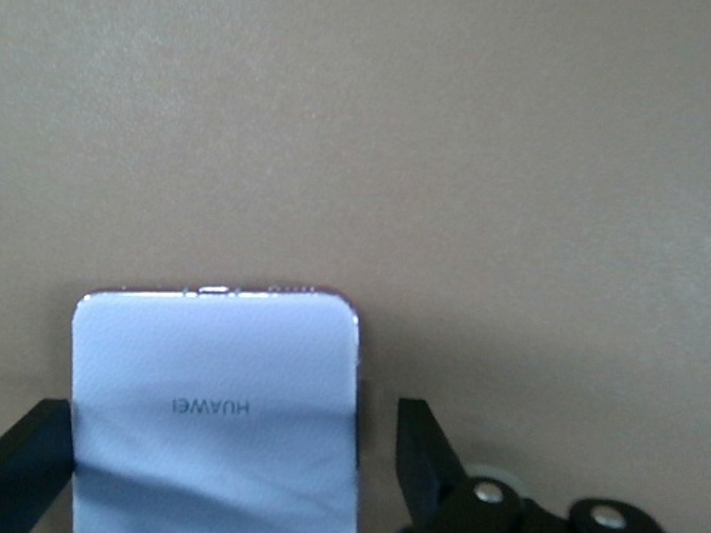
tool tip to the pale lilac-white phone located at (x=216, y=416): 2.2 centimeters
